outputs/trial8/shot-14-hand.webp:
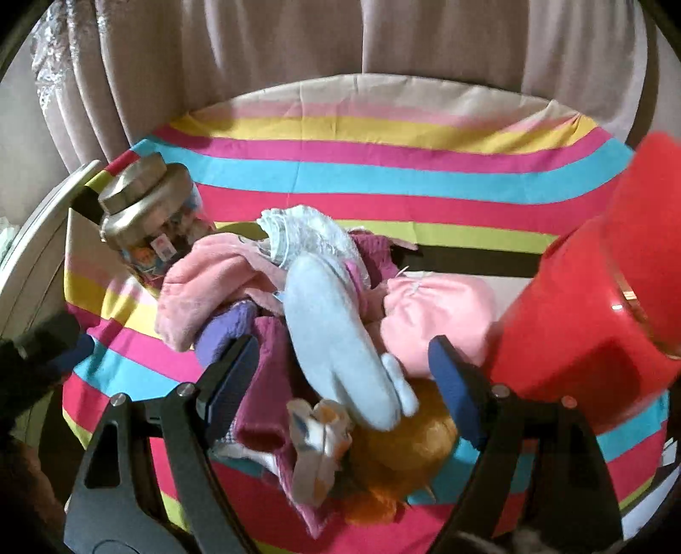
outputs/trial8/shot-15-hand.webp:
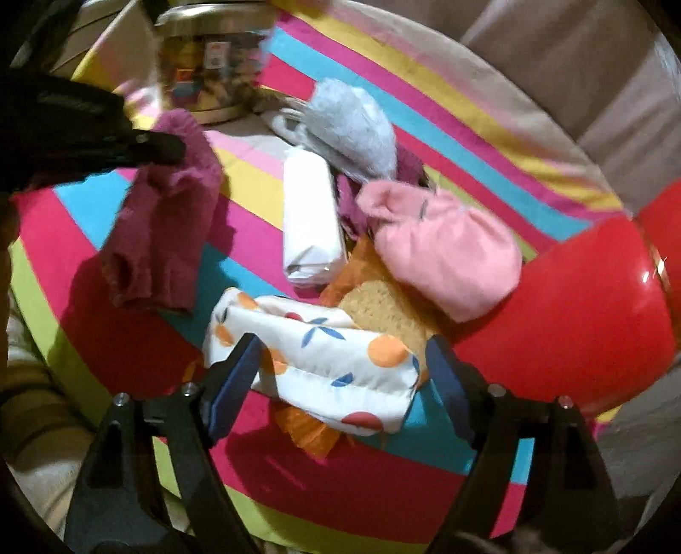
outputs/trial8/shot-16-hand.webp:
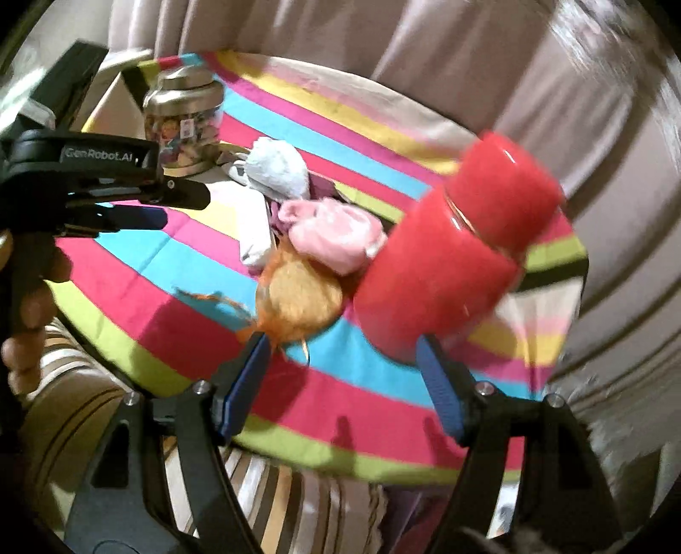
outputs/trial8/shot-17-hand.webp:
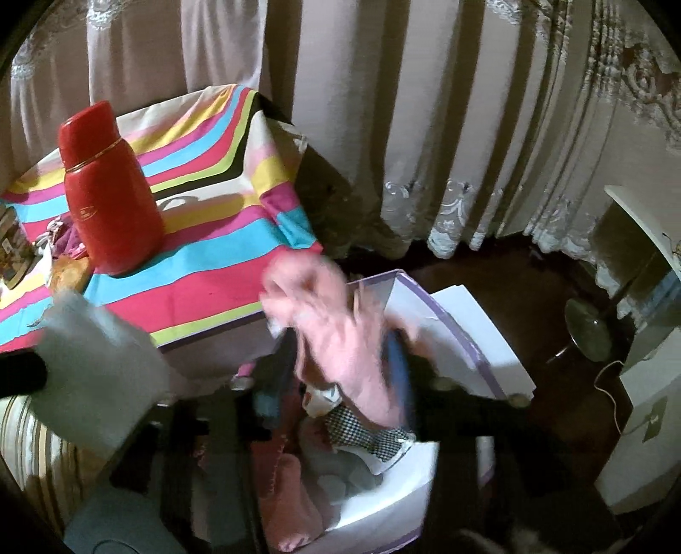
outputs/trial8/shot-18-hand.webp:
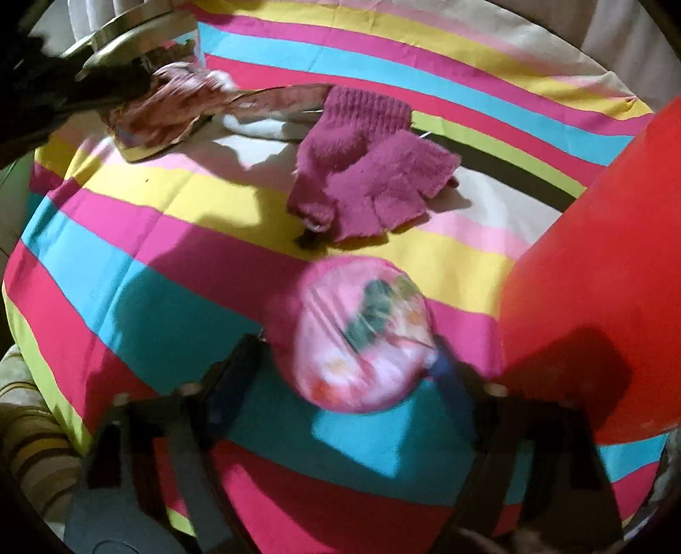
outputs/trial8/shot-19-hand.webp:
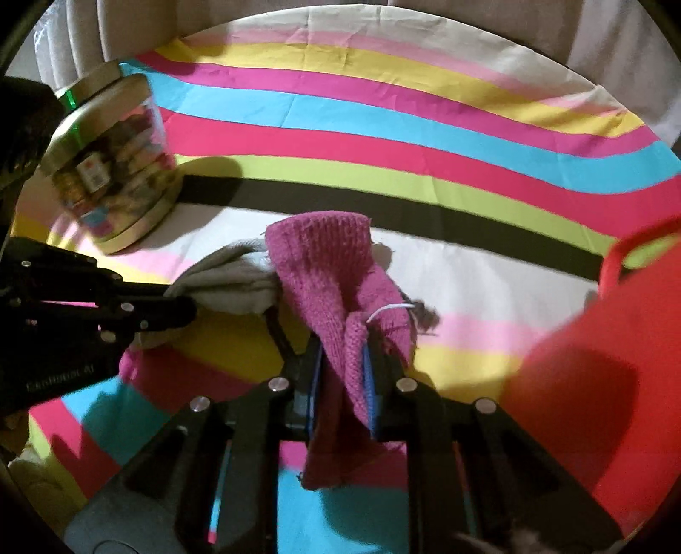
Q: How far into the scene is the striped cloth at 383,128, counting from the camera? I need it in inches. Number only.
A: 11.8
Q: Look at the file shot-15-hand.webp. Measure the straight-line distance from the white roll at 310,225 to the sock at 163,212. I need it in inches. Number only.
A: 3.8
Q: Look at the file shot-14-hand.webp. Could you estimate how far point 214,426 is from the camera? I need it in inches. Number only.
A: 2.5
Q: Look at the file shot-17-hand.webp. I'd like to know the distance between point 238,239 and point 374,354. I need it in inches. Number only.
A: 11.1
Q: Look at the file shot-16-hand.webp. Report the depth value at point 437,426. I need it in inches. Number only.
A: 9.2
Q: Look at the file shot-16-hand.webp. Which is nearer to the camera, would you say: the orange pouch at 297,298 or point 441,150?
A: orange pouch at 297,298
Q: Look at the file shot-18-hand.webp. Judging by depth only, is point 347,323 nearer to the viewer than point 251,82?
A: Yep
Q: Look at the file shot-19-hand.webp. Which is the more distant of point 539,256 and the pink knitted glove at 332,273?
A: point 539,256
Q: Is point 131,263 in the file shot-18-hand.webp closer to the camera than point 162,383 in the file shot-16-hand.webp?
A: Yep
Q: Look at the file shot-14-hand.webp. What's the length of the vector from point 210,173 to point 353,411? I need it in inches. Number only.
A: 18.5
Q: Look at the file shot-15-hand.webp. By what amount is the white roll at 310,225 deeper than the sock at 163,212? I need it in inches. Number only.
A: 1.9
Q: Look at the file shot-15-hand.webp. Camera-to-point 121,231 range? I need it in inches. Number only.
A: 3.6
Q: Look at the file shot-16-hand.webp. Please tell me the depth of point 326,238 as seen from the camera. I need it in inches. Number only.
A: 10.0
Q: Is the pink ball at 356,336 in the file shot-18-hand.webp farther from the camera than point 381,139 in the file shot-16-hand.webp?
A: Nope
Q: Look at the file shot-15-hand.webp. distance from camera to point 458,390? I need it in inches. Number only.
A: 3.0
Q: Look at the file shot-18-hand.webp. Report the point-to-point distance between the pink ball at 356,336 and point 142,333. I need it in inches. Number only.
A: 5.2
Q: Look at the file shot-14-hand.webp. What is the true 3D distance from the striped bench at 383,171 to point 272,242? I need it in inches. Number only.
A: 11.1
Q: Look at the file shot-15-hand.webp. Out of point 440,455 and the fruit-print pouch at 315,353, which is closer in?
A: fruit-print pouch at 315,353
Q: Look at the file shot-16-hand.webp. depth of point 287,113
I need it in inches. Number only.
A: 20.4
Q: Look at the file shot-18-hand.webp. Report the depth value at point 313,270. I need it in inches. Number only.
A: 4.7
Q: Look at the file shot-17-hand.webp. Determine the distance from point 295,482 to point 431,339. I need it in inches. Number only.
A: 8.5
